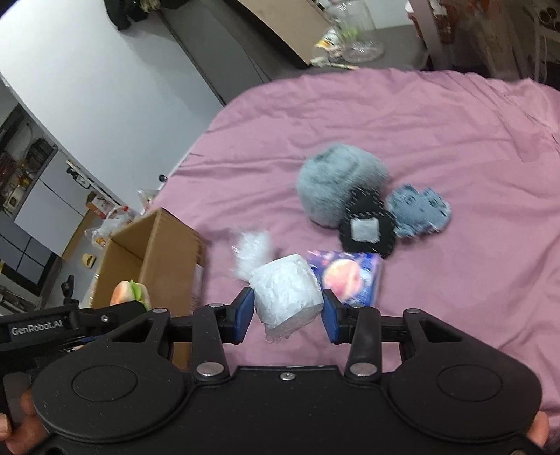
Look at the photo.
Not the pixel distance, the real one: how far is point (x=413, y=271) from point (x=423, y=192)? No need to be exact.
85 mm.
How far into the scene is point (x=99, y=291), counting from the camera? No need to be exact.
322 mm.
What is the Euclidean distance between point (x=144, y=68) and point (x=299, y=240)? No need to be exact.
1510 mm.
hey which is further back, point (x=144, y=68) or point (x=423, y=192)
Point (x=144, y=68).
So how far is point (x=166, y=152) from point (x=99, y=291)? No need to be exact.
1312 mm.
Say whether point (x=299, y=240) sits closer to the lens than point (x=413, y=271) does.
No.
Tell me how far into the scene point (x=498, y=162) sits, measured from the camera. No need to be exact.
233 mm.
